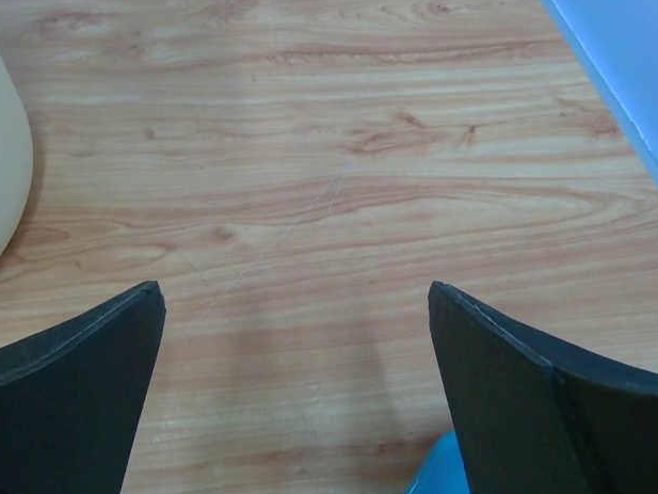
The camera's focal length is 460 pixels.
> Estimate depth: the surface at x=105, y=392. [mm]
102
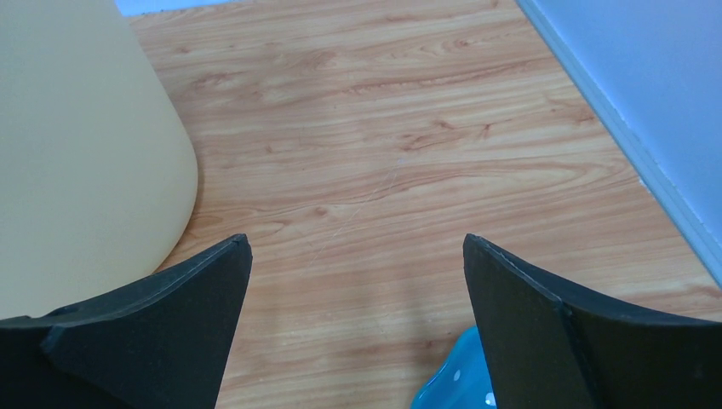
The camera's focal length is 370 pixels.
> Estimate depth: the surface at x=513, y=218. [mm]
280
